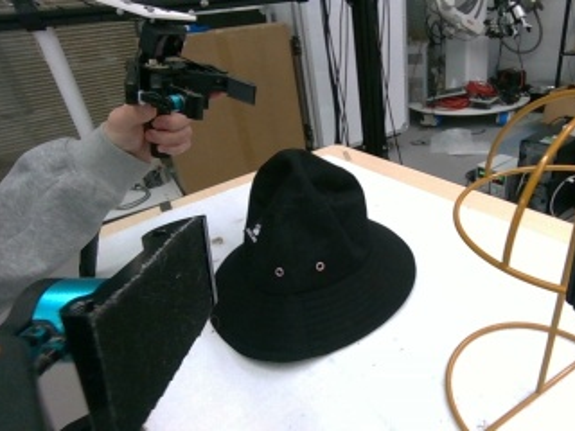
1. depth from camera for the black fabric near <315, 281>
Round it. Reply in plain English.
Around 41 centimeters.
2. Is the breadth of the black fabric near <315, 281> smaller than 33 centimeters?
Yes
